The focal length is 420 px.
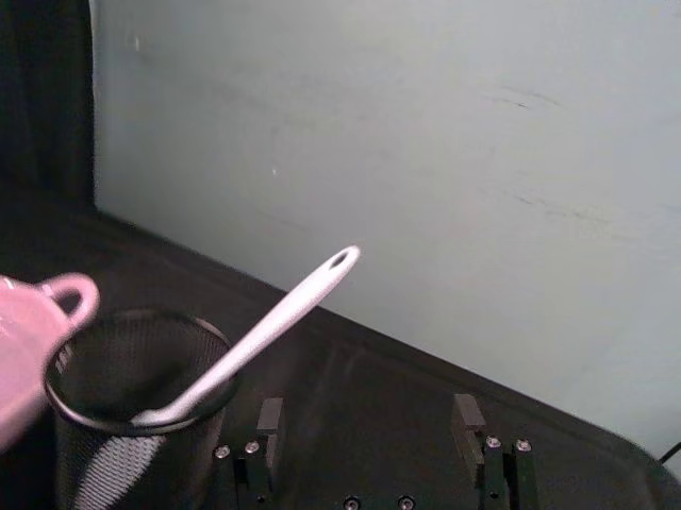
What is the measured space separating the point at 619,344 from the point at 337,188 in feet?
1.801

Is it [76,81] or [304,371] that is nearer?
[304,371]

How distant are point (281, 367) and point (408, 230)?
0.427 meters

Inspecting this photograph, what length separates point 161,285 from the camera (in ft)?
1.447

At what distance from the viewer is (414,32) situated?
2.075ft

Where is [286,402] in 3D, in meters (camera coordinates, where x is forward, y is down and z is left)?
(0.352, 0.123, 0.045)

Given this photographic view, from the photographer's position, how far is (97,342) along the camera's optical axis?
22.6cm

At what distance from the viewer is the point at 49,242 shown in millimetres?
457

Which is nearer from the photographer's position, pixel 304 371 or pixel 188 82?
pixel 304 371

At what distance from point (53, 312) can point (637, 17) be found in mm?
729

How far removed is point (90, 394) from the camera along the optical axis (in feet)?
0.748

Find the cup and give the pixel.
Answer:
(126, 420)

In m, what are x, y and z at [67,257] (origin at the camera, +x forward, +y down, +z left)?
(0.444, 0.002, 0.291)

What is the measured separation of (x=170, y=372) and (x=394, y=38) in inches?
23.38

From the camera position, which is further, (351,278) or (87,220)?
(351,278)

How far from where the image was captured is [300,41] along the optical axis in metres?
0.691

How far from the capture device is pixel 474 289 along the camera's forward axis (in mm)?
744

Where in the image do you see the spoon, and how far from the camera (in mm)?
(271, 326), 211 mm

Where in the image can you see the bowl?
(16, 352)

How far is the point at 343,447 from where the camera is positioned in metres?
0.327
